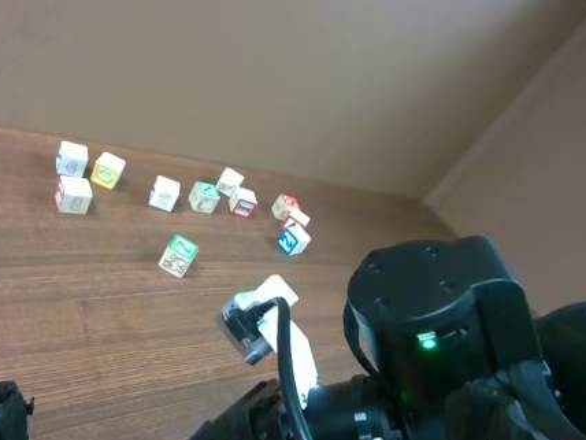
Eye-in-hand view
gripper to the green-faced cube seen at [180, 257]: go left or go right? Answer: The green-faced cube seen at [180, 257]? left.
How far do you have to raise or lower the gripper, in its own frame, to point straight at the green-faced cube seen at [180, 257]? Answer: It's 15 centimetres down in the gripper's frame.
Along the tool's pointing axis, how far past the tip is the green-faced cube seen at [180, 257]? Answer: That'd be 36 centimetres.
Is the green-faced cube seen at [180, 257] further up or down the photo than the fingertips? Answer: The green-faced cube seen at [180, 257] is further up in the photo.
